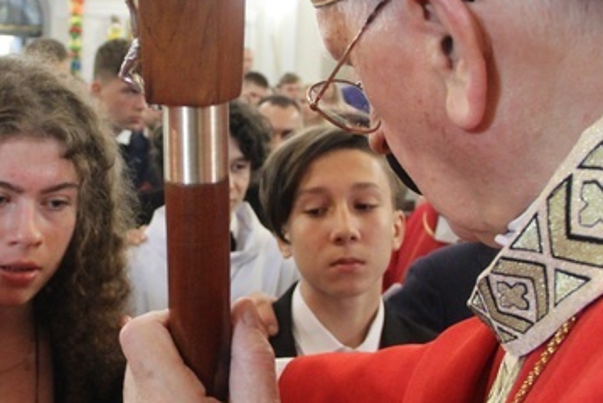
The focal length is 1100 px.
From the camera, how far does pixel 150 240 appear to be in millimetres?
3414

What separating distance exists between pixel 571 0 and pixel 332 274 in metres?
1.65

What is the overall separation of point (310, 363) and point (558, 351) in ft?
1.97

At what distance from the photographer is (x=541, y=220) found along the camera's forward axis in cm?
106

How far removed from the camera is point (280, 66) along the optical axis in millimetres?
16312

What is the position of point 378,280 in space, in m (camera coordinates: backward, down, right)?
(-2.77, 0.20, 0.19)

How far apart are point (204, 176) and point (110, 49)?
171 inches

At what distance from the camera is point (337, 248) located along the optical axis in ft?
8.69

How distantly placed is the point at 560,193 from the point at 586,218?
0.11ft

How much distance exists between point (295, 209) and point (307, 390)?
4.09 ft

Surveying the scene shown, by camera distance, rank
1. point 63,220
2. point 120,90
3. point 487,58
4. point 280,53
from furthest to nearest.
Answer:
point 280,53 → point 120,90 → point 63,220 → point 487,58

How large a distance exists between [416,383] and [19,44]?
19632mm

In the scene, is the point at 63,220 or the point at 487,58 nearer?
the point at 487,58

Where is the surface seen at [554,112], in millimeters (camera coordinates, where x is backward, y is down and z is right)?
(-1061, -84, 235)

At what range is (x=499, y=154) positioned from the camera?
1.10 metres

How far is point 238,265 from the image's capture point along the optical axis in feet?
11.8

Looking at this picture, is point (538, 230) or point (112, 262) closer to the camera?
point (538, 230)

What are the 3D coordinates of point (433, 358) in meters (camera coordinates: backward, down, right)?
(-1.50, 0.21, 0.17)

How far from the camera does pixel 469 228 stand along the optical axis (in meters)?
1.19

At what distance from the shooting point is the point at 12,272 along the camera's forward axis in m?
2.00

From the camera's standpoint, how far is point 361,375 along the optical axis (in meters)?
1.59

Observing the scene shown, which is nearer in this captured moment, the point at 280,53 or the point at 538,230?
the point at 538,230

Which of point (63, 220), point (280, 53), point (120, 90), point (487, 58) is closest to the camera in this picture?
point (487, 58)
